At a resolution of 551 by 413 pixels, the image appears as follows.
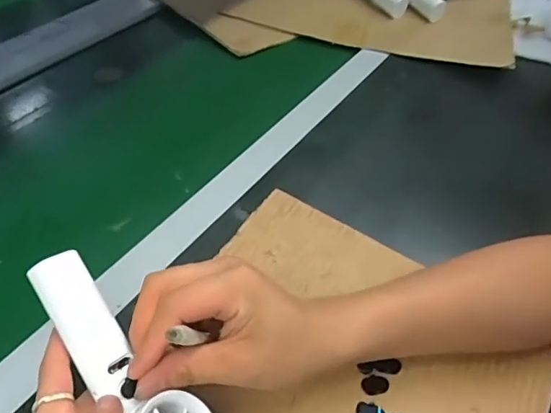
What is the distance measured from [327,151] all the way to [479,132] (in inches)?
9.03

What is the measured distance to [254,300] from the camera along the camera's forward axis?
0.28 metres

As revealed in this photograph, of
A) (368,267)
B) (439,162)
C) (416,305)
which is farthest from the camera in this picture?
(439,162)

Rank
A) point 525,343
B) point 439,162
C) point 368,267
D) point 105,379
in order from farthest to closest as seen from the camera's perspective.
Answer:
1. point 439,162
2. point 368,267
3. point 525,343
4. point 105,379

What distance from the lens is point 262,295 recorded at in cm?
28.9

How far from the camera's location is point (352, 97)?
61.0cm

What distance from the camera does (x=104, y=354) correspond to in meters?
0.29

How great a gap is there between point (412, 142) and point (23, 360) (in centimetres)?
49.4

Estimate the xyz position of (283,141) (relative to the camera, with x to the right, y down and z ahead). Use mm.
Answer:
(7, -73, 545)

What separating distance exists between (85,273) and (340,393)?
200 millimetres

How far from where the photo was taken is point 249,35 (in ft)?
2.32

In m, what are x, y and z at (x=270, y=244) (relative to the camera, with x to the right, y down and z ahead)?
(-0.006, 0.033, 0.446)

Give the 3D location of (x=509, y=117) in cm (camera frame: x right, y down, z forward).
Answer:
(30.6, -12.1, 68.4)

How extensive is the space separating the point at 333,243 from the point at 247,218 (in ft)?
0.27

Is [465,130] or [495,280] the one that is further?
[465,130]

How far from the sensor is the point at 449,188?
2.059ft

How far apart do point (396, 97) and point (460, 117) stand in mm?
92

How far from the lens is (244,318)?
0.28 metres

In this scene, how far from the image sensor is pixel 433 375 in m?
0.39

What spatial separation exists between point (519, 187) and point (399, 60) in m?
0.22

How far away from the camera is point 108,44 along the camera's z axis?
2.162 ft

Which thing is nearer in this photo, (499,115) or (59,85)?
(59,85)
